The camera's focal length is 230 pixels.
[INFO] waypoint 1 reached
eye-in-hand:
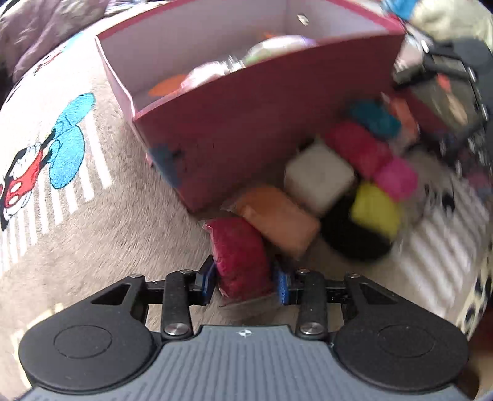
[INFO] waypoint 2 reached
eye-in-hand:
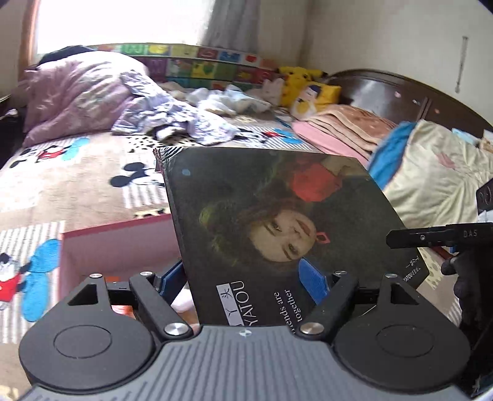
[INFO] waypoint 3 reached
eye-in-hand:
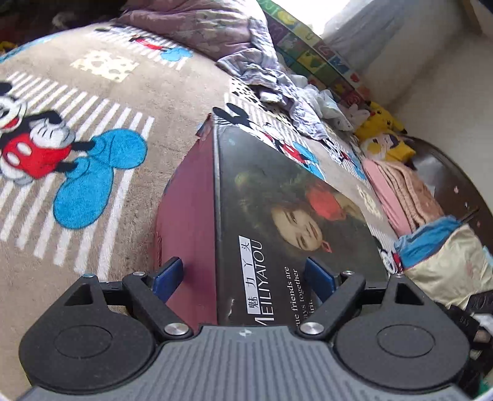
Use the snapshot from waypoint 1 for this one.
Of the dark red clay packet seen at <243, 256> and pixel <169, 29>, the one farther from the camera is pixel <169, 29>.
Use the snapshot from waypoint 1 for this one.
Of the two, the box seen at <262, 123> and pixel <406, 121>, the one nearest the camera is the box seen at <262, 123>.
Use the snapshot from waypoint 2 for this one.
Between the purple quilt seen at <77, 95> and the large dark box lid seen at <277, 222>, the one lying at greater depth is the purple quilt.
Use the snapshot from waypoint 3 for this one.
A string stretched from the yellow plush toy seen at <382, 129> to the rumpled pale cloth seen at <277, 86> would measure one hundred twelve centimetres.
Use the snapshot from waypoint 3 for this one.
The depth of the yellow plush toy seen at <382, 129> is one hundred forty-six centimetres.
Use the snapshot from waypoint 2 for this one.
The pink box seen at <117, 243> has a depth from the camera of thirty-two centimetres.
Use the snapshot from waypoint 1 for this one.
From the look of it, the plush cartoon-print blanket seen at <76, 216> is eighteen centimetres from the camera.
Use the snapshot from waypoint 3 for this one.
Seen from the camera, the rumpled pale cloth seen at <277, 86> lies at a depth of eighty-three centimetres.
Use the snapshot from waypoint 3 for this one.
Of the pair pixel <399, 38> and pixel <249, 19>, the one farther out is pixel <399, 38>.
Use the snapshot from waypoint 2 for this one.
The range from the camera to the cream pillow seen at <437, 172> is fifty-eight centimetres.
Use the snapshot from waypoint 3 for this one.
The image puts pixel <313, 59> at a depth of one hundred thirty-two centimetres.
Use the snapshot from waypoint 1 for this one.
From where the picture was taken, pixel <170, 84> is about twenty-three centimetres away.
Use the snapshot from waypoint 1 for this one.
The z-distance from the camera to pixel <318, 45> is eleven centimetres.
